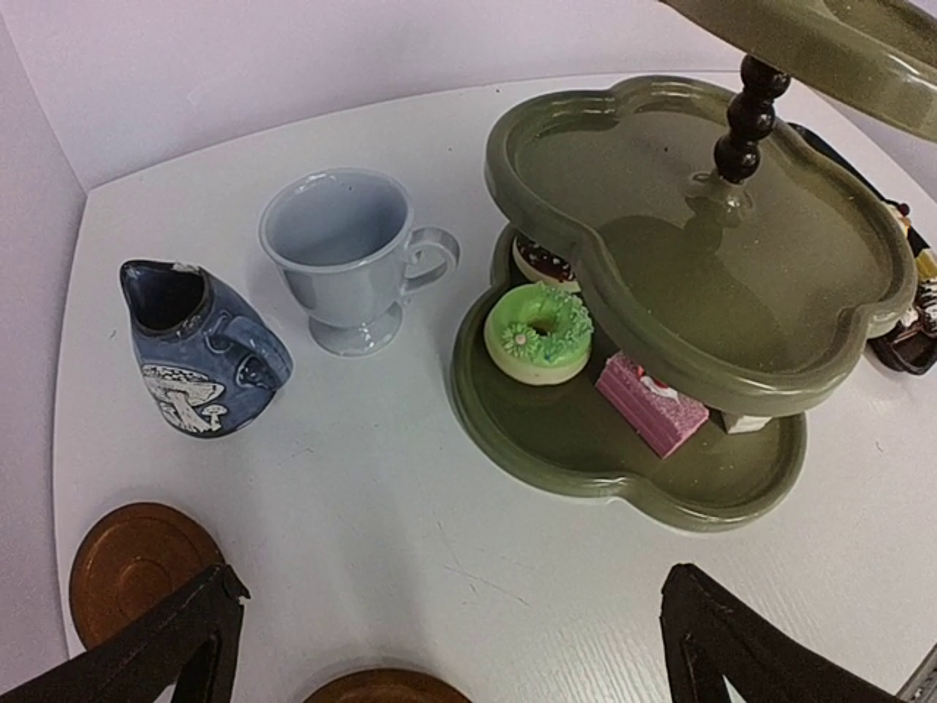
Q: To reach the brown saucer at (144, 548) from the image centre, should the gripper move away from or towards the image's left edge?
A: towards
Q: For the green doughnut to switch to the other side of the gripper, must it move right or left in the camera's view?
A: left
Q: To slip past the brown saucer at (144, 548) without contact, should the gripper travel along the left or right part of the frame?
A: right
